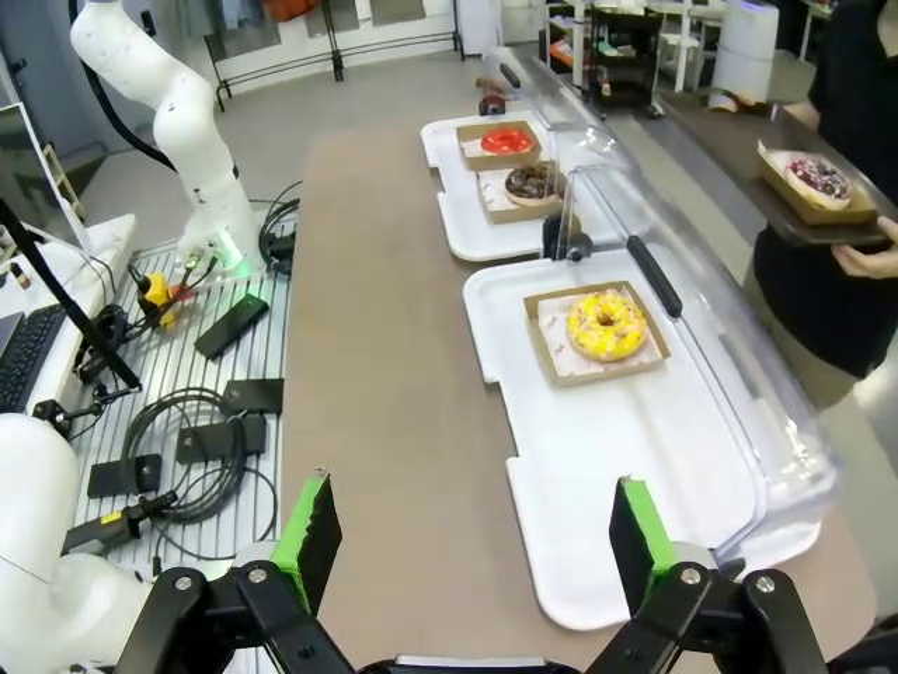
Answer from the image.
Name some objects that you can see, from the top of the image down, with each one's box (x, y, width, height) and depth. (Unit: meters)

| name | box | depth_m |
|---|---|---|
| clear plastic cover | [481, 48, 155, 123] | 0.736 |
| white plastic tray | [421, 111, 175, 152] | 0.743 |
| brown cardboard box | [456, 121, 87, 50] | 0.939 |
| red donut | [481, 129, 54, 25] | 0.878 |
| brown cardboard box | [477, 161, 90, 64] | 0.829 |
| chocolate donut | [505, 163, 52, 42] | 0.788 |
| clear plastic cover | [554, 167, 286, 393] | 0.292 |
| white plastic tray | [464, 250, 355, 380] | 0.509 |
| brown cardboard box | [523, 281, 148, 107] | 0.564 |
| yellow donut | [567, 291, 81, 71] | 0.588 |
| black computer keyboard | [0, 305, 66, 108] | 0.783 |

